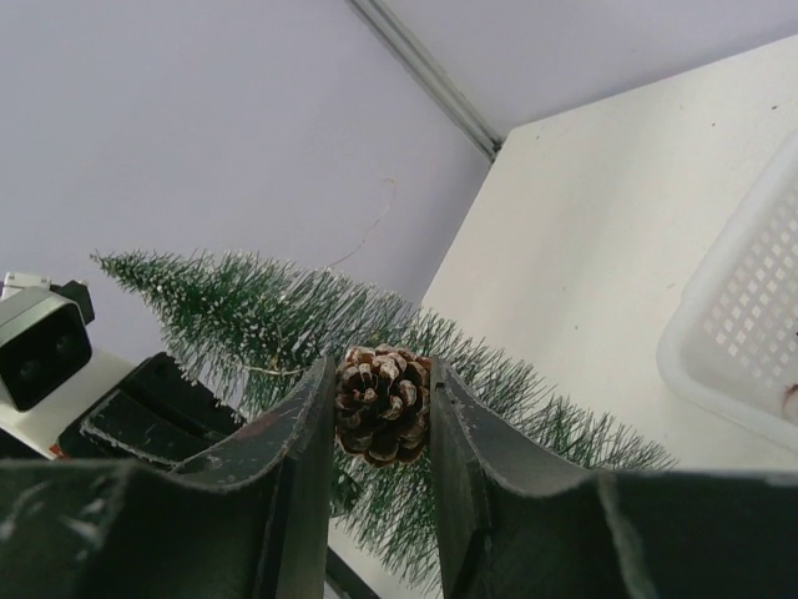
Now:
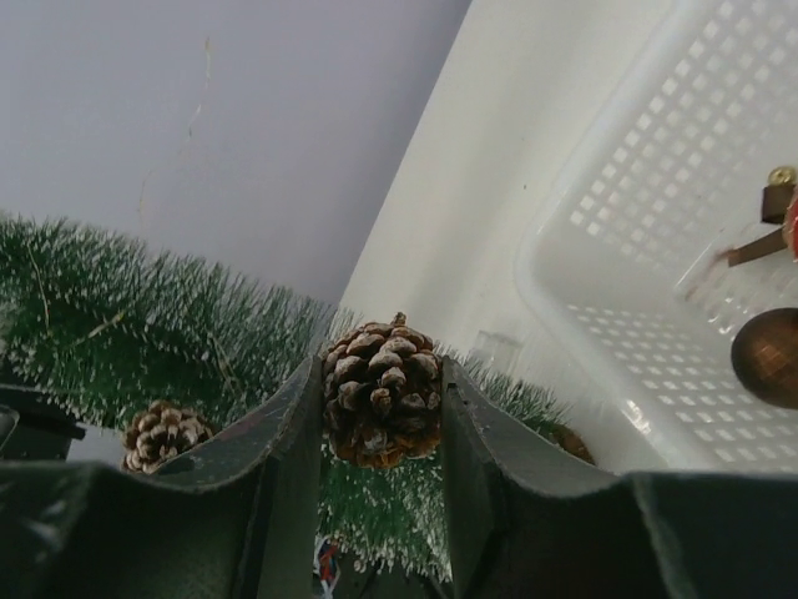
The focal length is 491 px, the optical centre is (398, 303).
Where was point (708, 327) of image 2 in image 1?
out of view
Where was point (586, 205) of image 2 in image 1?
[728, 326]
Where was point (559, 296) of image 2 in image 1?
[733, 404]
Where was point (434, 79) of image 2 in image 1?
[447, 254]
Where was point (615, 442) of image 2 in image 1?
hidden
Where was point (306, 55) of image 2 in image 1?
[345, 217]
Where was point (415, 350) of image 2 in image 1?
moved
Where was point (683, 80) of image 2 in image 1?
[795, 232]
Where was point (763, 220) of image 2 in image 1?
out of view
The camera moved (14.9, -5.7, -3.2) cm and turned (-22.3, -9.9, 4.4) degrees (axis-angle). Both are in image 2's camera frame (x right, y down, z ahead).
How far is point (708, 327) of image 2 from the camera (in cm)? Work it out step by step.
Same point in image 1: out of view, so can't triangulate
Depth by eye ≈ 29.0 cm
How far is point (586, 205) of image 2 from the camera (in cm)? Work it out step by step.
Same point in image 1: (728, 326)
Lens distortion: small
With the camera's turn undone = (728, 326) rotated by (22.3, 9.9, -4.4) degrees = (897, 79)
Shift in x = 897 - 586 = 311 px
Pixels from centre = 897 - 398 = 499 px
Depth = (focal length × move right - pixels from centre × move ahead) / shift = (491 × 14.9 - 499 × (-3.2)) / 311 = (7315.9 - (-1596.8)) / 311 = 8912.7 / 311 = 28.7 cm
